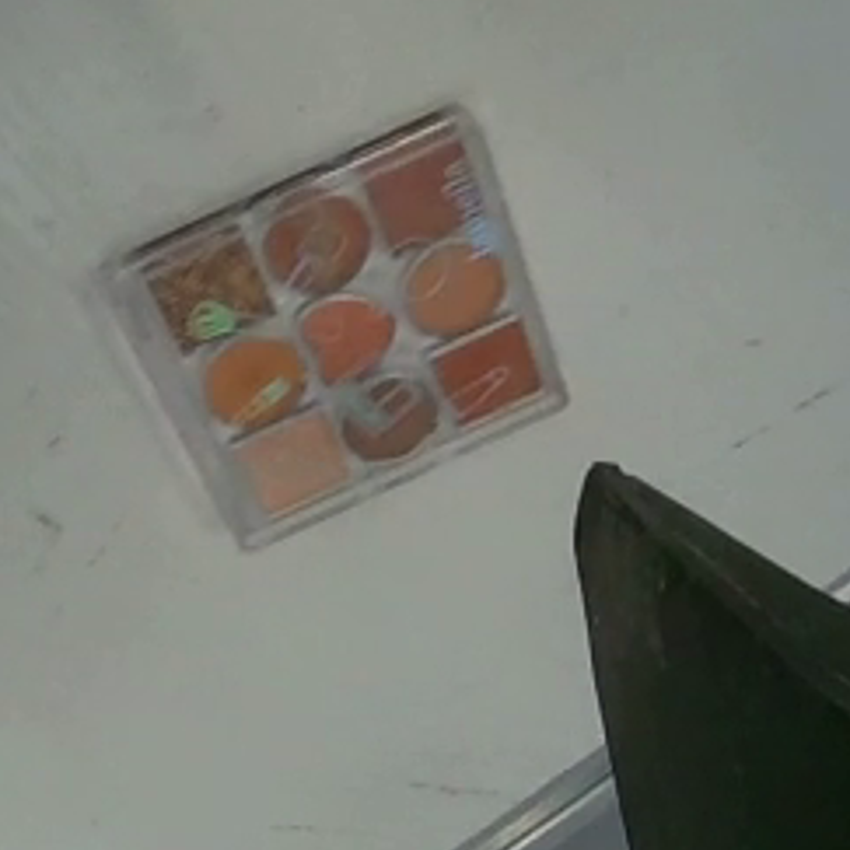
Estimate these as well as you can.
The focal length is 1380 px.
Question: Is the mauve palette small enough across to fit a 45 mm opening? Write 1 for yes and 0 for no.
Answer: 0

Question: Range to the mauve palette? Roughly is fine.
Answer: Roughly 250 mm

